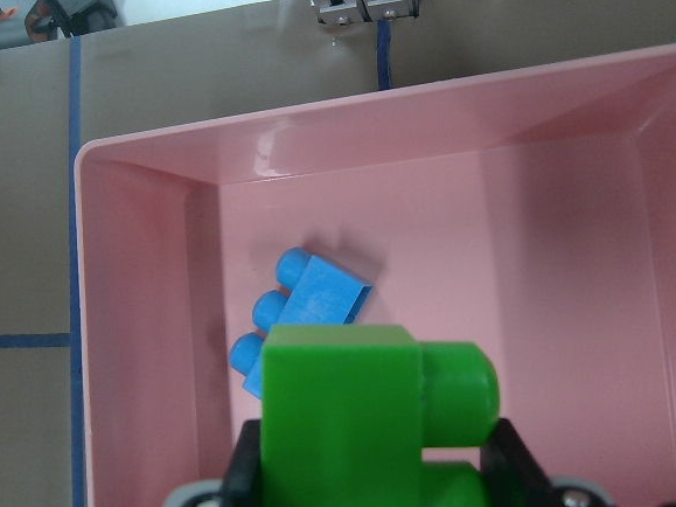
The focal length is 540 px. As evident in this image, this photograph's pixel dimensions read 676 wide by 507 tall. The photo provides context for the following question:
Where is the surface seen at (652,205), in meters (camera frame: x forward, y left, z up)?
(0.315, -0.182, 0.028)

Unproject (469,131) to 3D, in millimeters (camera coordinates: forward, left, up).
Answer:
(313, -76, 70)

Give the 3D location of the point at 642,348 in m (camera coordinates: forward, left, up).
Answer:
(0.320, -0.179, -0.056)

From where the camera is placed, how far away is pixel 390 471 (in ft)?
0.404

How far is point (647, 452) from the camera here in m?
0.317

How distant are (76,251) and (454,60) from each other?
0.312m

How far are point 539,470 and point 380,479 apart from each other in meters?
0.035

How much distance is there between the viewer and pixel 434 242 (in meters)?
0.352

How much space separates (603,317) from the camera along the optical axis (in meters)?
0.326

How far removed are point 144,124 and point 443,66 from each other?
0.734 feet

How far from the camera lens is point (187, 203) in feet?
1.294

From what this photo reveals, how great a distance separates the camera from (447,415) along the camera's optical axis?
0.132m

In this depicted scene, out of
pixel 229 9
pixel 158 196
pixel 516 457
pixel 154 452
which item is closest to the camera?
pixel 516 457

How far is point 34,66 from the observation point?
0.437 meters

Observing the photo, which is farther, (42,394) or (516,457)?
(42,394)

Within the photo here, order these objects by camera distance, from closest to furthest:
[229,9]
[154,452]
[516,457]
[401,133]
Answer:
1. [516,457]
2. [401,133]
3. [154,452]
4. [229,9]

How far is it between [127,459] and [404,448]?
24.5 cm

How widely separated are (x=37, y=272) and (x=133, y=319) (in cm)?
14.9

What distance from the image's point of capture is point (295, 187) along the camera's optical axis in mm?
376

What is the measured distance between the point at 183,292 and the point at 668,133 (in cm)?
31.2

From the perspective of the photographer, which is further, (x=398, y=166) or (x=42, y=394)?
(x=42, y=394)

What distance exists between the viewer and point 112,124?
417 mm

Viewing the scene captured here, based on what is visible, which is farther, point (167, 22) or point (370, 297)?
point (167, 22)
